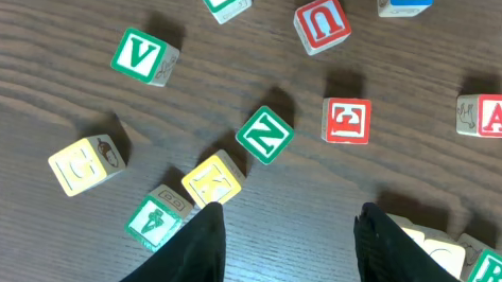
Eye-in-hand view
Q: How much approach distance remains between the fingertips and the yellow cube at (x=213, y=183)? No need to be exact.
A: Something like 11 cm.
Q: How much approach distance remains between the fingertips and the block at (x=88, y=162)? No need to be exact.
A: Something like 12 cm.
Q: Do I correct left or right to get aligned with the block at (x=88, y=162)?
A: From what I can see, left.
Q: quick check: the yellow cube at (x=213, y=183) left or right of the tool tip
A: Left!
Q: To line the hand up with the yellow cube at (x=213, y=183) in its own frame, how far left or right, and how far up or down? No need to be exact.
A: Move the gripper 5 cm left and 8 cm down.
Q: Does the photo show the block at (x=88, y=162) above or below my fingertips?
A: The block at (x=88, y=162) appears above the fingertips in the photo.
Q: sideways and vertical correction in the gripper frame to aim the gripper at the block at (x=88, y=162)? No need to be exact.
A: The sideways and vertical offset from the gripper's axis to the block at (x=88, y=162) is 13 cm left and 7 cm down.
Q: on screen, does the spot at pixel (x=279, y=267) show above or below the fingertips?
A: In the photo, the spot at pixel (x=279, y=267) is below the fingertips.
